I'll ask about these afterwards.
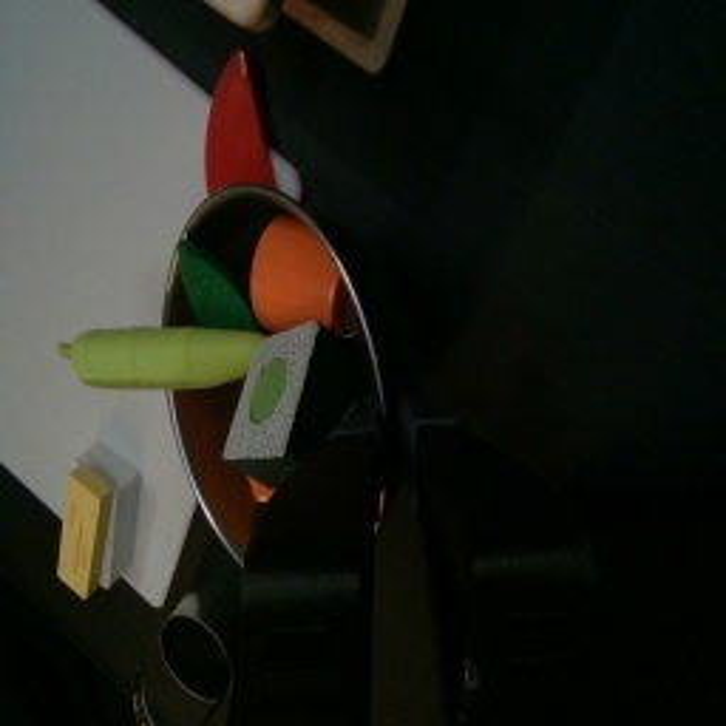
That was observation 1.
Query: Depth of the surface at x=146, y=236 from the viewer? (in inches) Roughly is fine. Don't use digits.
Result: Nine inches.
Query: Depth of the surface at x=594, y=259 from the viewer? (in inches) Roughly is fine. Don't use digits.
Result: Six inches.
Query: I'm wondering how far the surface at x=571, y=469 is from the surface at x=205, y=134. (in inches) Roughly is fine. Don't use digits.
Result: Eight inches.
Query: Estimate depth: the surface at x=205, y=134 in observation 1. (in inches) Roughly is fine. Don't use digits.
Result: Eight inches.
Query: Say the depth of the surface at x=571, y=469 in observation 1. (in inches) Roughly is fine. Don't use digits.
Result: Seven inches.
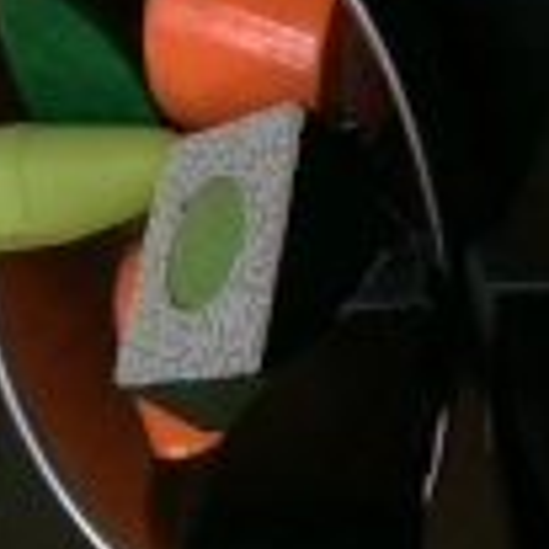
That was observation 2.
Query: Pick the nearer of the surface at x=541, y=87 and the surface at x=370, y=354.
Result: The surface at x=370, y=354.
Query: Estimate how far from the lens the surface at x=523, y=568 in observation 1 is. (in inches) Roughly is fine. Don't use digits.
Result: Three inches.
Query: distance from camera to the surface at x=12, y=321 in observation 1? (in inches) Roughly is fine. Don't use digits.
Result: Eleven inches.
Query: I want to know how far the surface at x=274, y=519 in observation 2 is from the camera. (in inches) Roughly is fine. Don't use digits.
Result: Three inches.
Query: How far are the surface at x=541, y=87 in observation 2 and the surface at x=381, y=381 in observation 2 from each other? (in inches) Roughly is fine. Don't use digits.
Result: Three inches.
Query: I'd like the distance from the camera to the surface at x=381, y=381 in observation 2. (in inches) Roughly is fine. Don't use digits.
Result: Four inches.
